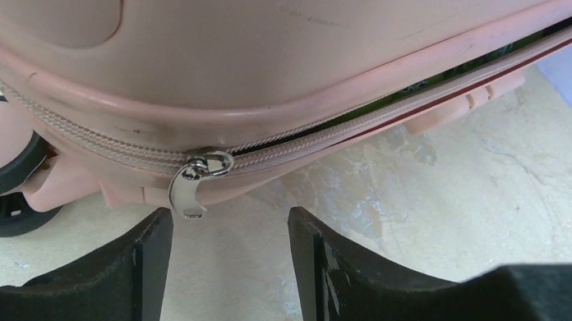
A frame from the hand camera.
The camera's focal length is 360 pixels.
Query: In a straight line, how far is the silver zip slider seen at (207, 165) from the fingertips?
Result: 1.9 inches
